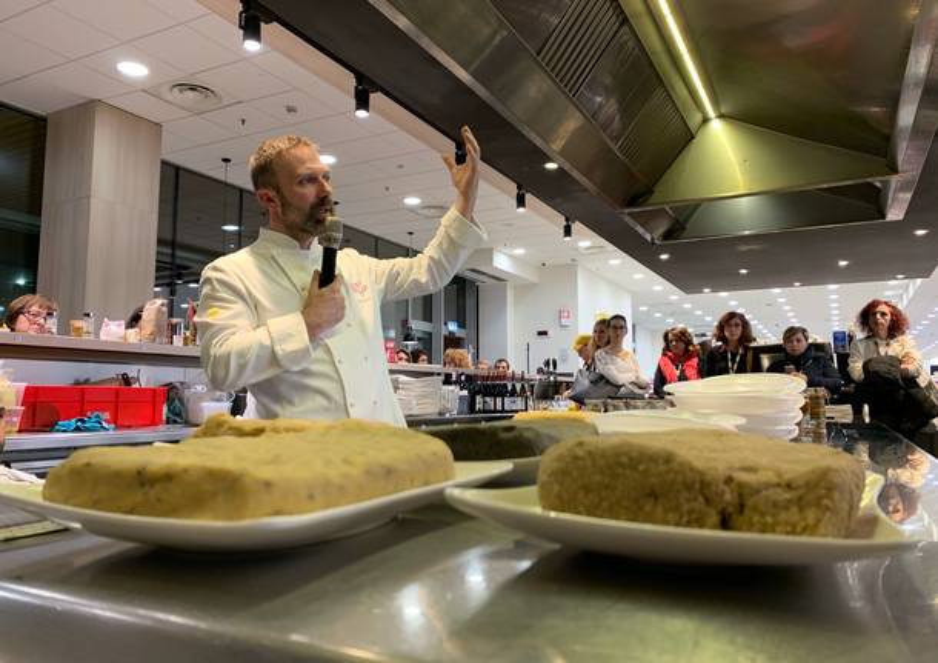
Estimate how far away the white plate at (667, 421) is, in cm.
117.9
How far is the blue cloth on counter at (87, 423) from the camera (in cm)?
342.4
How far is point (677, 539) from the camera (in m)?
0.447
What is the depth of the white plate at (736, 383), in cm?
183.5
